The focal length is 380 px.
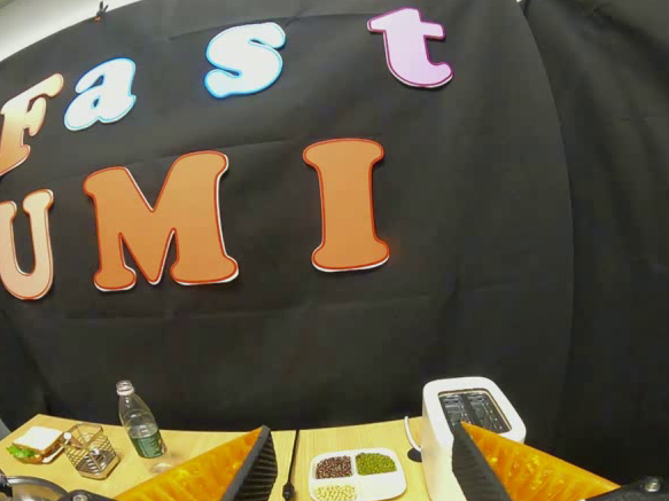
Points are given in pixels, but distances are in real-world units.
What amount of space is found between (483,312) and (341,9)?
2.822 feet

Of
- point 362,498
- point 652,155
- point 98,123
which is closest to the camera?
point 362,498

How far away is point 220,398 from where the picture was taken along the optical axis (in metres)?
0.705

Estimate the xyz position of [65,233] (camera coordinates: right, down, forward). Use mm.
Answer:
(-623, -57, 683)

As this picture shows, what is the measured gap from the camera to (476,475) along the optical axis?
95 millimetres

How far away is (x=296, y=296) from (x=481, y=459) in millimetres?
620

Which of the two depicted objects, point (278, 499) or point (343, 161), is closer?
point (278, 499)

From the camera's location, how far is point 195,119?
69.2 cm

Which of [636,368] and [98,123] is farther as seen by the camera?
[98,123]

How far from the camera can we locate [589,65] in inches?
24.40

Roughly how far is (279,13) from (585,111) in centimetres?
77.0

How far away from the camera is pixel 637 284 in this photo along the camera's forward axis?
57.9cm

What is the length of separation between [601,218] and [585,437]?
2.013 feet

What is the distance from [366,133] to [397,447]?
0.672 m

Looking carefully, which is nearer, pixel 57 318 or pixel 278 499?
pixel 278 499

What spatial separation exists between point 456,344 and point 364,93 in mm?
629

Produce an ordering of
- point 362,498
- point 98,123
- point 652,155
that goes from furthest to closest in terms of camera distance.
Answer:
point 98,123
point 652,155
point 362,498

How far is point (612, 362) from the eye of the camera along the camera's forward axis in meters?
0.617

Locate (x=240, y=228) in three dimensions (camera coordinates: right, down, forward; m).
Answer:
(-0.183, -0.049, 0.699)

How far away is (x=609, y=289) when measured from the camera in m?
0.643

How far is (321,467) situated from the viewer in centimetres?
49.4

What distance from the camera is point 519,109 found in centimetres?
71.4

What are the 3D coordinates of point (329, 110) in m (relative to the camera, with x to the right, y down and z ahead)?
(-0.012, -0.324, 0.701)
